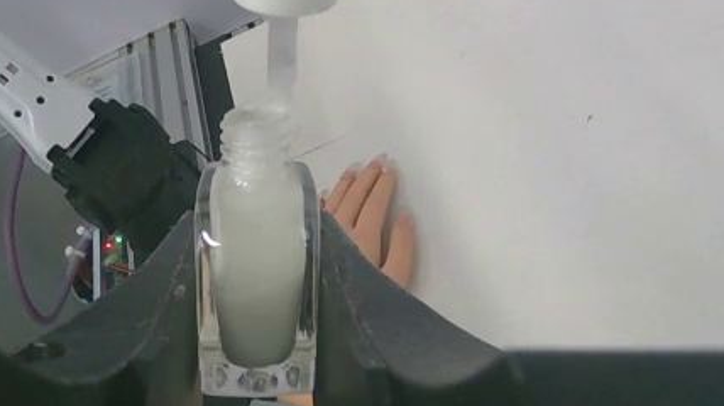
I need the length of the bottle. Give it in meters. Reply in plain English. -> The estimate for the length of the bottle is 0.052 m.
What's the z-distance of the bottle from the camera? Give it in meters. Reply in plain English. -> The camera depth at the bottle is 0.111 m.
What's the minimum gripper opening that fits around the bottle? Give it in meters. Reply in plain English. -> A gripper closing on the bottle needs an opening of about 0.021 m.
